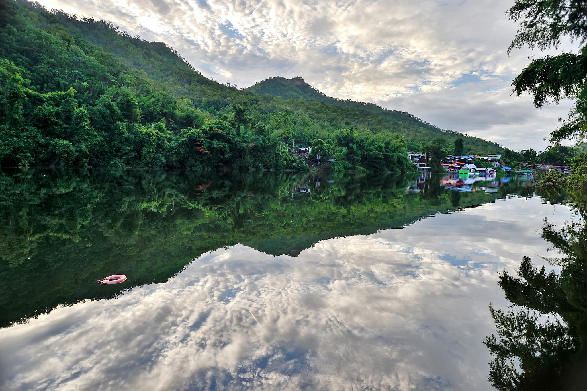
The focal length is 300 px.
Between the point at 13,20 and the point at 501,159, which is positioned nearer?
the point at 13,20

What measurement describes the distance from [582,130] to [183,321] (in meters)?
10.4

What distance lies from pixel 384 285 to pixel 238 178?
24.1m

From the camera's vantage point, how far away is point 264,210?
32.0ft

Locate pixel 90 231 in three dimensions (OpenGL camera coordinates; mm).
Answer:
(-4145, -732, -6047)

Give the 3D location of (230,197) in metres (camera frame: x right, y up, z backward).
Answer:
(-2.72, -0.07, -12.80)

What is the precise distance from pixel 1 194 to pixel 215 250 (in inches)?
389

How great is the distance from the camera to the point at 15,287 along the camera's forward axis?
3.49m

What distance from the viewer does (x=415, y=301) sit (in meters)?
3.62

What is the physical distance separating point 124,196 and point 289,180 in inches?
663

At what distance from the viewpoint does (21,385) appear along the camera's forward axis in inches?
82.3

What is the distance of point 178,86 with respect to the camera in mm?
75938

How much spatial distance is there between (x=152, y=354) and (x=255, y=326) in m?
0.93

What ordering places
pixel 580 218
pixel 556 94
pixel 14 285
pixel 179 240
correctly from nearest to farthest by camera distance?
pixel 14 285 < pixel 179 240 < pixel 556 94 < pixel 580 218

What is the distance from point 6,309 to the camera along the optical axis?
9.91 ft

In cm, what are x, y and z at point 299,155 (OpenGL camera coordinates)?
(100, 715, -5309)

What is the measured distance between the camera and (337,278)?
4.29 metres

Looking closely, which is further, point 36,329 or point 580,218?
point 580,218

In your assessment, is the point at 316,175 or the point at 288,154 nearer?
the point at 316,175

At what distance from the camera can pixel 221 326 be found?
2895 mm

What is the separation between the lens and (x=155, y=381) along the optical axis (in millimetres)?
2174

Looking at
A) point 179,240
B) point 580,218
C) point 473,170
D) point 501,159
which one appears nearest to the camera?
point 179,240

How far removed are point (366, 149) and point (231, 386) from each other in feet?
184
